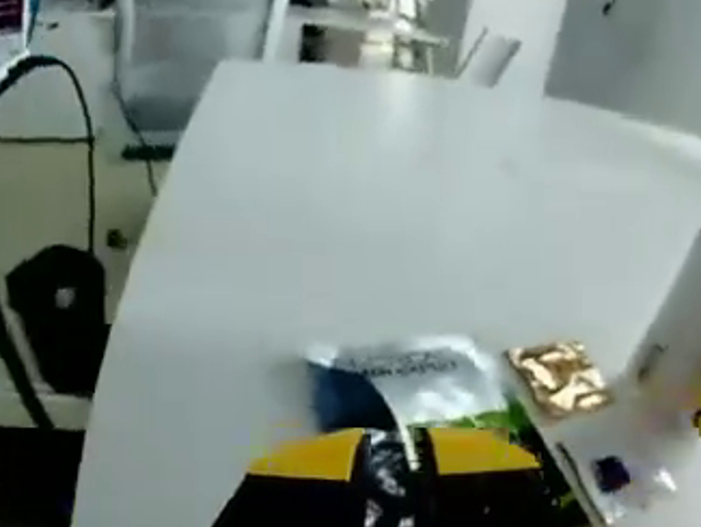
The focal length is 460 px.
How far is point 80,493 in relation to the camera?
0.555 ft

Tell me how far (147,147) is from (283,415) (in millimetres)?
1081

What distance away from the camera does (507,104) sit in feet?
3.259

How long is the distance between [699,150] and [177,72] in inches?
62.77

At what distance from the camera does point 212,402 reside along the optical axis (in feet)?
0.756

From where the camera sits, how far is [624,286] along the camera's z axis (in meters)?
0.382

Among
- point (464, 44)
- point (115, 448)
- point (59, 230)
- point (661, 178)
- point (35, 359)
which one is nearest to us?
point (115, 448)

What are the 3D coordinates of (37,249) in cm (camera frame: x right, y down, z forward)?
(-119.2, -2.3, 144.8)

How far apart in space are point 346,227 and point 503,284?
0.472 feet

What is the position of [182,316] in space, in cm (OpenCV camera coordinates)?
(-10.8, 3.5, 28.0)

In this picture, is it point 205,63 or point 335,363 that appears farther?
point 205,63

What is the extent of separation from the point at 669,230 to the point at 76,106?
2622mm

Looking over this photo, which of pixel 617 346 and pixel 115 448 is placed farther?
pixel 617 346

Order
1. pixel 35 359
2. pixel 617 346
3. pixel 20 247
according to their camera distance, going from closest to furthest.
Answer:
1. pixel 617 346
2. pixel 35 359
3. pixel 20 247

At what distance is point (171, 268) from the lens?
1.041 feet

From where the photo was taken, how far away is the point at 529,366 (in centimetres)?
28.3

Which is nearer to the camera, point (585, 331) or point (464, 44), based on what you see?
point (585, 331)

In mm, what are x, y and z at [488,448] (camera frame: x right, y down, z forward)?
(29, 40, 90)

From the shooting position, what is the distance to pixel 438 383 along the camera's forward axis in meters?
0.265

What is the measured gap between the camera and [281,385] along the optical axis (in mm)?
249

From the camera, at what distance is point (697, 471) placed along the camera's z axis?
0.207 m

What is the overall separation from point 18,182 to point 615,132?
2458mm

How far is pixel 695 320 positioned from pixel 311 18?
98.61 inches
